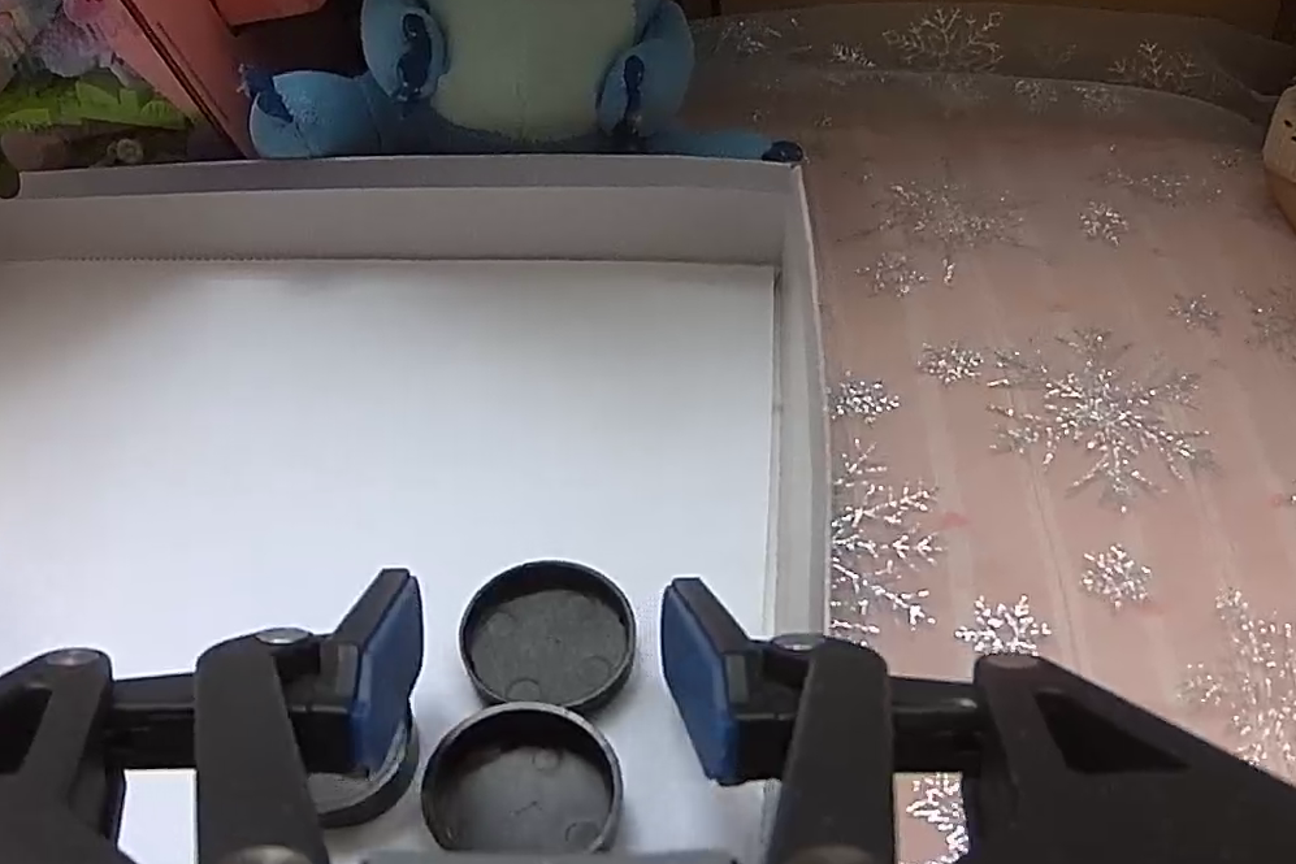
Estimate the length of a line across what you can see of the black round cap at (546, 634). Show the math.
Actual span ~ 3.4 cm
Endpoints: (459, 626), (636, 643)
Span in pixels = sqrt((636 - 459)**2 + (643 - 626)**2) = 178 px
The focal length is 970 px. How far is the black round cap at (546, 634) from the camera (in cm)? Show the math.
Depth = focal length * actual span / span in pixels = 970 * 3.4 / 178 = 18.5 cm
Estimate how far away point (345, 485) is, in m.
0.218
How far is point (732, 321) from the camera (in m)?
0.243
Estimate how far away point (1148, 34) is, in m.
0.298
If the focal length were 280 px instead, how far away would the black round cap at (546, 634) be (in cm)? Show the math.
Depth = focal length * actual span / span in pixels = 280 * 3.4 / 178 = 5.3 cm
